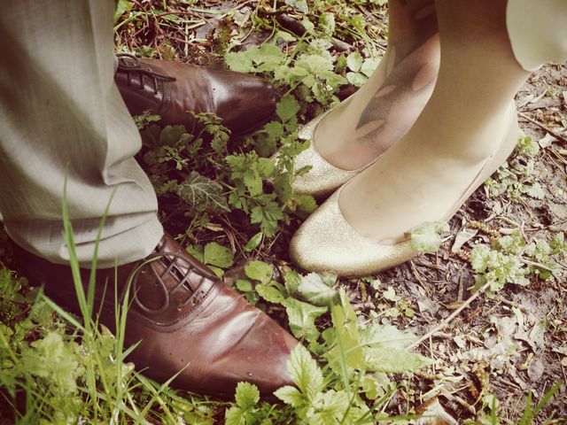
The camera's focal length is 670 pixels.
> How far is the serrated leaf at 345,335 located from the dry stick at 450,317?
15.3 centimeters
> To grasp the shoe lace knot at 168,282, what opening width is needed?
6.6 centimeters
> What's the distance from my viewpoint to the shoe lace knot at 168,282?
56.5 centimeters
